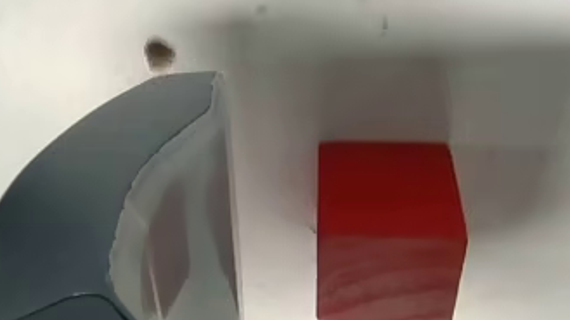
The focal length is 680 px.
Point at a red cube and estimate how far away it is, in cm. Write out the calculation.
Pixel: (390, 225)
Opposite edges: (317, 234), (465, 234)
Size in the image = 465 − 317 = 148 px
Actual size ≈ 3.8 cm
Distance = focal length × actual size ÷ size in the image = 680 × 3.8 ÷ 148 = 17.5 cm
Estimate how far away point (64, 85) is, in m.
0.211
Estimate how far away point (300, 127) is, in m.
0.209
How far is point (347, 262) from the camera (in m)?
0.186
